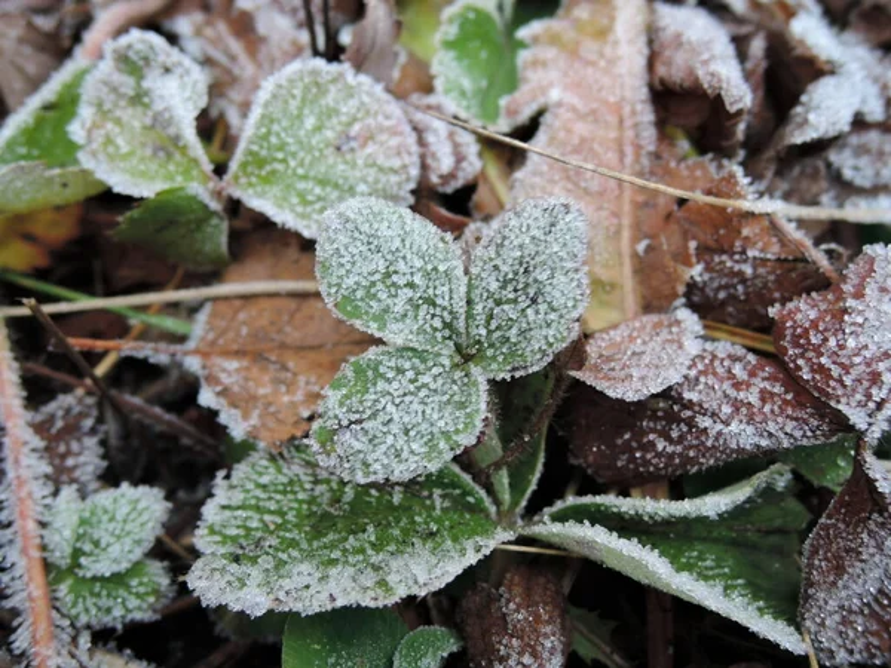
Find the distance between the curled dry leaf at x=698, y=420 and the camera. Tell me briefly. It's about 145 millimeters away.
